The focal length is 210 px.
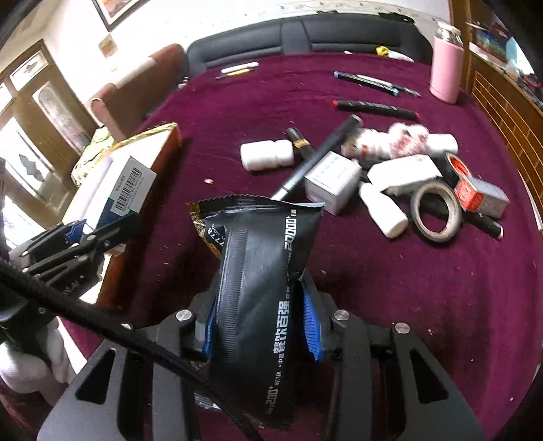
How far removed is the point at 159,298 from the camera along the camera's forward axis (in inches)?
7.48

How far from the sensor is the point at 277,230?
101 millimetres

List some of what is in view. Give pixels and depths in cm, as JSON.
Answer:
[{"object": "black snack packet", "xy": [265, 271], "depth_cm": 9.1}]

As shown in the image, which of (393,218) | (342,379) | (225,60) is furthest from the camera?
(225,60)

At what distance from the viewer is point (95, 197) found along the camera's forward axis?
303 millimetres

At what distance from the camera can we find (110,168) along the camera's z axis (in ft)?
1.073

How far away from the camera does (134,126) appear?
1122mm

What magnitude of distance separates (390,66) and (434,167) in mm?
420

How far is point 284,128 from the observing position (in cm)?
27.9

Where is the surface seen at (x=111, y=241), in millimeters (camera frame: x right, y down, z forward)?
(-107, 13, 121)

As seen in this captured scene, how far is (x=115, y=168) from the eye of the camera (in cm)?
33.4

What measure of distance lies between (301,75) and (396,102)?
0.225 meters

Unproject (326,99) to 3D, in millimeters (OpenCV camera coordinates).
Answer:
(112, -212, 301)

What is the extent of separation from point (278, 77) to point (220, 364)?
20.46 inches

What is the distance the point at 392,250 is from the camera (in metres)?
0.156

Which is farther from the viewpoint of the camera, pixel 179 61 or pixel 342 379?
pixel 179 61

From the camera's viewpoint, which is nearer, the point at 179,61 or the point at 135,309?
the point at 135,309

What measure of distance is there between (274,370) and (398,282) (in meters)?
0.126
